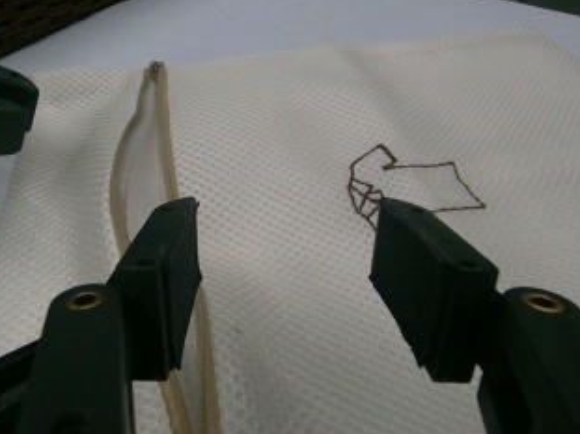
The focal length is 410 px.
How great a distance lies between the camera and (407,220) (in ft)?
0.304

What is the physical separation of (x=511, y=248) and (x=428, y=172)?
55 mm

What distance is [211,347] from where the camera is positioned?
0.487 ft

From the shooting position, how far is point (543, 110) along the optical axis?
0.876 ft

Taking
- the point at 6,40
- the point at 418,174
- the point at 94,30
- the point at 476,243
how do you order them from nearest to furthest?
the point at 476,243 → the point at 418,174 → the point at 6,40 → the point at 94,30

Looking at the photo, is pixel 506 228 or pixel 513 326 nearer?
pixel 513 326

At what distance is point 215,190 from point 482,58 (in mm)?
228

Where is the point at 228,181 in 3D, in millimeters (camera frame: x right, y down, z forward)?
(-32, -18, 205)

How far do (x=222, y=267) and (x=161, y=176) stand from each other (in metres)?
0.063

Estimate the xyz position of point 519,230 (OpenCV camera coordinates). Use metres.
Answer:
(0.107, 0.006, 0.201)

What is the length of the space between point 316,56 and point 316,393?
0.763 ft

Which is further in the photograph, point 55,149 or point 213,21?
point 213,21

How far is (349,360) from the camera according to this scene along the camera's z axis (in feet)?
0.496

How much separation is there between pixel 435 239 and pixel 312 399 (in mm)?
84

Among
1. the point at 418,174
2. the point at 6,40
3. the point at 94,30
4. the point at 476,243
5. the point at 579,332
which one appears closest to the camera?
the point at 579,332

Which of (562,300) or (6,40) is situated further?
(6,40)

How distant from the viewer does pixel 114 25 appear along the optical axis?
1.073ft

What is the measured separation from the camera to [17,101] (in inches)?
6.28

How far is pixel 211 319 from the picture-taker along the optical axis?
0.156m

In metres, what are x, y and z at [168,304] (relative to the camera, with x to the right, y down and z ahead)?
(-0.023, 0.016, 0.074)

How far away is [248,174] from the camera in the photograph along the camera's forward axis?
20.9 centimetres

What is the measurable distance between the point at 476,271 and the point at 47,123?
23.2 centimetres

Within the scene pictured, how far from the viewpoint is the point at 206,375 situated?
0.467 ft
